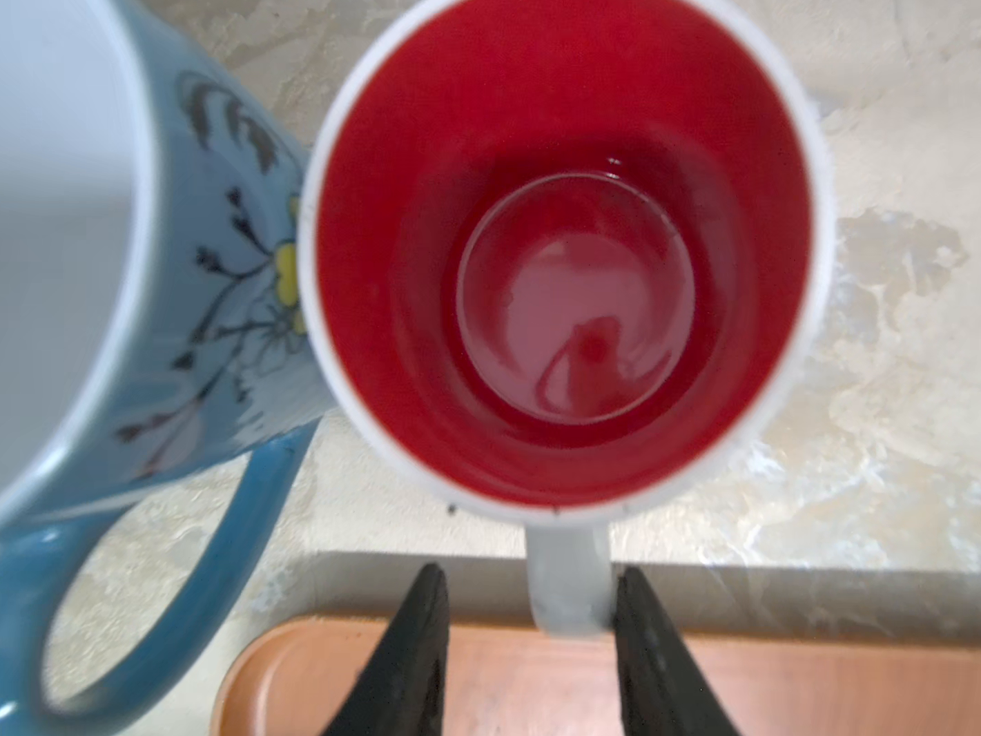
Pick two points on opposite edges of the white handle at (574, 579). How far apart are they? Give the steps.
Real size ≈ 1.5 cm
Endpoints: (528, 582), (613, 577)
Apparent size = √((613 − 528)² + (582 − 577)²) = 85 px
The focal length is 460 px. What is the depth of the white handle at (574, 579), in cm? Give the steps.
Depth = focal length × real size / apparent size = 460 × 1.5 / 85 = 8.1 cm
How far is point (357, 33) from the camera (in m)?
0.167
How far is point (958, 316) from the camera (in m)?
0.140
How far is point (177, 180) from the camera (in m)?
0.058
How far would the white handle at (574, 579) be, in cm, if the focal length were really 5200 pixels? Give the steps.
Depth = focal length × real size / apparent size = 5200 × 1.5 / 85 = 91.8 cm
